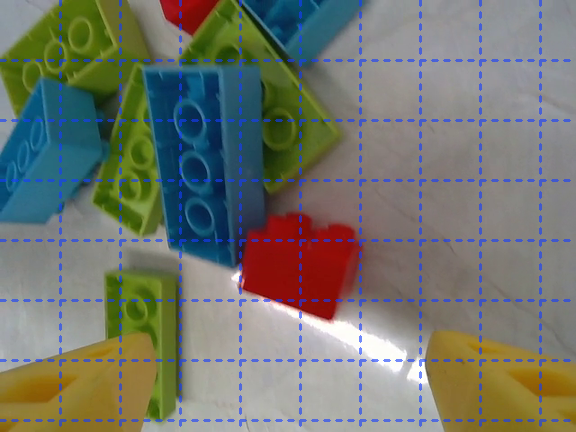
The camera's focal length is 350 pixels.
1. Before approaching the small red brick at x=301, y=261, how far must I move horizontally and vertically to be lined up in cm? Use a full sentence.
The in-plane displacement between the gripper axis and the small red brick at x=301, y=261 amounts to 0.4 centimeters right and 1.4 centimeters up.
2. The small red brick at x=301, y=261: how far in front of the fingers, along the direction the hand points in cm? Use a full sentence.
Ignoring sideways offset, the small red brick at x=301, y=261 is ahead of the fingertips along the gripper's pointing direction by 2.1 centimeters.
